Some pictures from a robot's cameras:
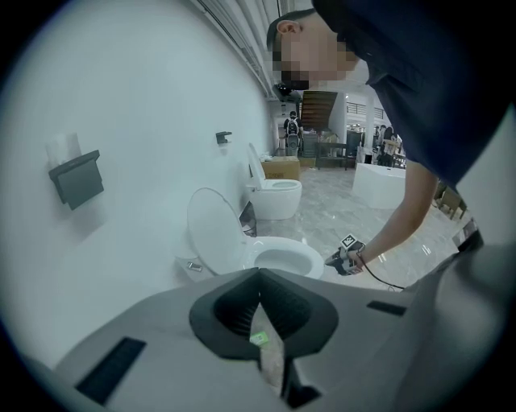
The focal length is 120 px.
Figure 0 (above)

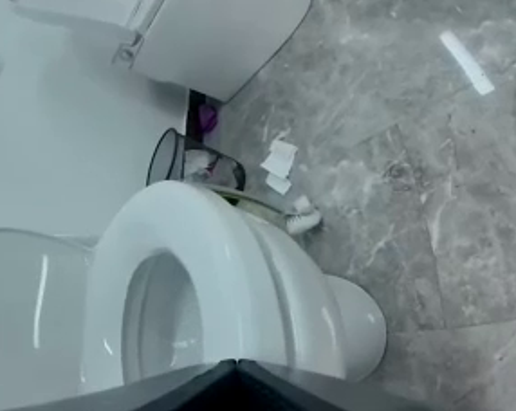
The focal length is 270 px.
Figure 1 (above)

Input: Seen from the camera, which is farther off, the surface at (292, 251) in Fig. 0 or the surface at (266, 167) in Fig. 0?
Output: The surface at (266, 167) in Fig. 0
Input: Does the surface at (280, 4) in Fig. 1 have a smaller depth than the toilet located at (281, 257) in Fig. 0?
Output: No
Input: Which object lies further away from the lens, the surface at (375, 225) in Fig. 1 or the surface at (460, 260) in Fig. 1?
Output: The surface at (375, 225) in Fig. 1
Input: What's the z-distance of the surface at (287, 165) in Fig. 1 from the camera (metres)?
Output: 0.77 m
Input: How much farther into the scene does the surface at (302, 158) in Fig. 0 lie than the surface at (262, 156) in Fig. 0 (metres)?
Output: 1.87 m
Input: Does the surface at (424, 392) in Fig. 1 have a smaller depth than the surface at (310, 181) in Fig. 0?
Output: Yes
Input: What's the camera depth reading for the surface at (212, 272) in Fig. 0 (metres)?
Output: 0.48 m
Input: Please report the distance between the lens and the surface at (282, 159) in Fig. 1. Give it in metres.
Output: 0.80 m
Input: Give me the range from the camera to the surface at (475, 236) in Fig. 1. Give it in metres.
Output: 0.38 m
